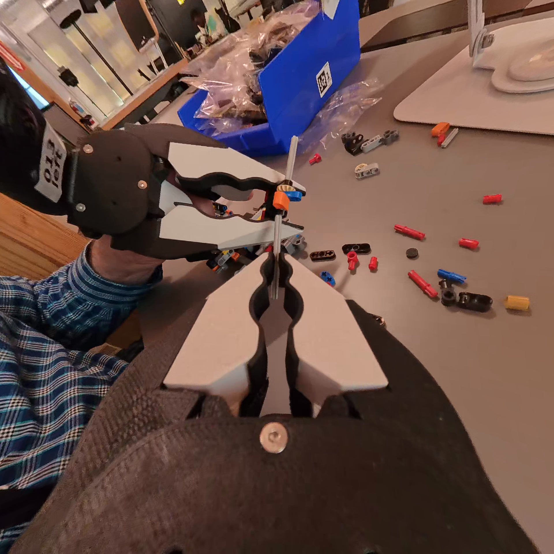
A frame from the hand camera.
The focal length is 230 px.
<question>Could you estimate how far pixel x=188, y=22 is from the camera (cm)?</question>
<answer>427.1 cm.</answer>
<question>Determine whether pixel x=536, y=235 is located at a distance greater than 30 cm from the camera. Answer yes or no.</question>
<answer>No.</answer>
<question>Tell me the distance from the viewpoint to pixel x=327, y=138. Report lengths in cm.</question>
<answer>30.1 cm.</answer>
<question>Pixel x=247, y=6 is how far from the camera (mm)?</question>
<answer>4570 mm.</answer>
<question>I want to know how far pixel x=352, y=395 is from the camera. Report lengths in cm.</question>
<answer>6.2 cm.</answer>
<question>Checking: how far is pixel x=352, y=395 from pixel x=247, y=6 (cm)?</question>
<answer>701.8 cm.</answer>
